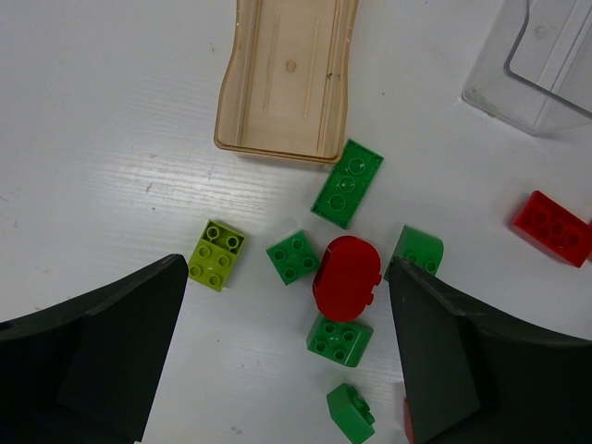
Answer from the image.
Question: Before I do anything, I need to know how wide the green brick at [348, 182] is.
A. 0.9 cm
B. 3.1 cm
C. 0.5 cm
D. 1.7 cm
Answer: B

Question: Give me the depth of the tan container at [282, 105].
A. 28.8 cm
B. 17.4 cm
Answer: A

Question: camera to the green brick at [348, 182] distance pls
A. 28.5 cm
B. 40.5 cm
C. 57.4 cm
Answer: A

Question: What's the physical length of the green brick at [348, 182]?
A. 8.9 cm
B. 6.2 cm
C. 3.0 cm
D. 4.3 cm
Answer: B

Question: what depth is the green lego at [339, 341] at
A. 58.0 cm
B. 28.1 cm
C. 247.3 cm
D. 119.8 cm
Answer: B

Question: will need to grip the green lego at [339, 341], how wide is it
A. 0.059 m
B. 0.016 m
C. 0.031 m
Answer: C

